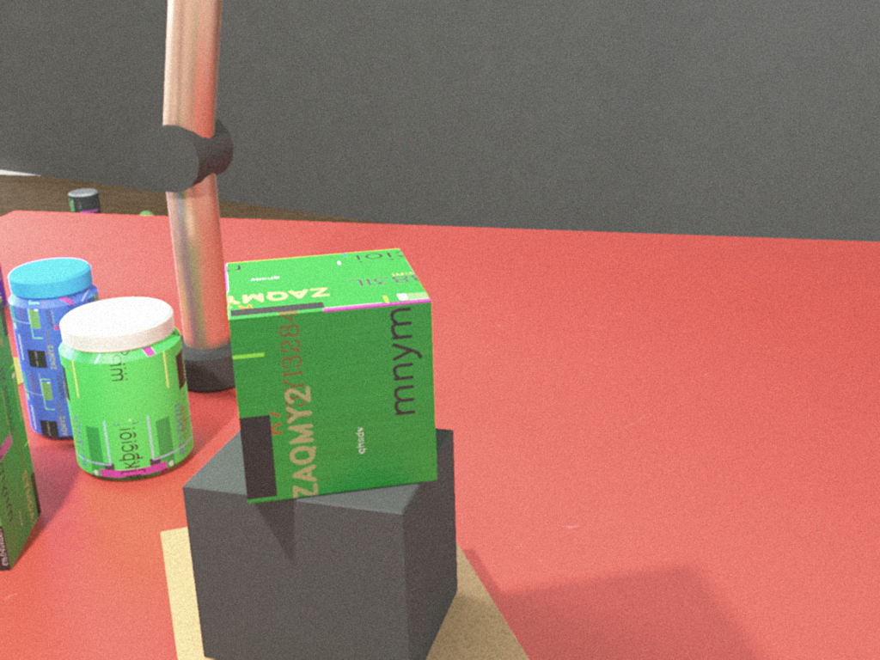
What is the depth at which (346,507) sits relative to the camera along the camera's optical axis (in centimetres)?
43.3

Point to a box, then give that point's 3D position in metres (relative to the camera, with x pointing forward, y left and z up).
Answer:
(332, 374), at (0.423, 0.042, -0.017)

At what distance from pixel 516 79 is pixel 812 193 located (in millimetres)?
1194

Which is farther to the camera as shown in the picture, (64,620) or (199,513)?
(64,620)

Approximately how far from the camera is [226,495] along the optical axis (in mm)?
447

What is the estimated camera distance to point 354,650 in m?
0.458

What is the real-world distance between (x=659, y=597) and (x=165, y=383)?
36.0cm

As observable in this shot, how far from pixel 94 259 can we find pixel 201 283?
17.56 inches

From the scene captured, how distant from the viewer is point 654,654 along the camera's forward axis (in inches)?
22.40

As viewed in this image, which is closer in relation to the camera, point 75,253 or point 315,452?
point 315,452

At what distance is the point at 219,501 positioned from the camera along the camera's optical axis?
45.0 cm

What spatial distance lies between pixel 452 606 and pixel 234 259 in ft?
2.637

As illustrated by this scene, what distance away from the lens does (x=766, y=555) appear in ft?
2.140

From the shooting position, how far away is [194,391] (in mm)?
897

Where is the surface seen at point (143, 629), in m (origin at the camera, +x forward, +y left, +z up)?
(0.601, 0.165, -0.166)

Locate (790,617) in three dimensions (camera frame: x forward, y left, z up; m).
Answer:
(0.595, -0.193, -0.158)

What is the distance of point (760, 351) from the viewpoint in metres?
0.949

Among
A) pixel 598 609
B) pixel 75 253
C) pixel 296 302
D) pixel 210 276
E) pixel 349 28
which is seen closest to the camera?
pixel 296 302
